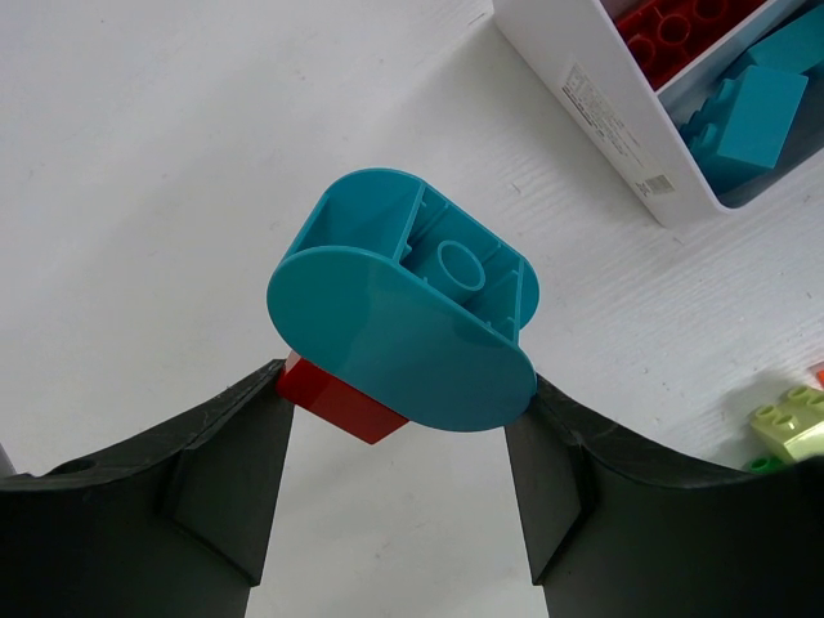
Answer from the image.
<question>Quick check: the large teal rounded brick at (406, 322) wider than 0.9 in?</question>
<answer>Yes</answer>
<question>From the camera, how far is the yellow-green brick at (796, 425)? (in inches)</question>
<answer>8.2</answer>
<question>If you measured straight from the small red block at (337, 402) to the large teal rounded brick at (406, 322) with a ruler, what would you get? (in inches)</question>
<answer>1.5</answer>
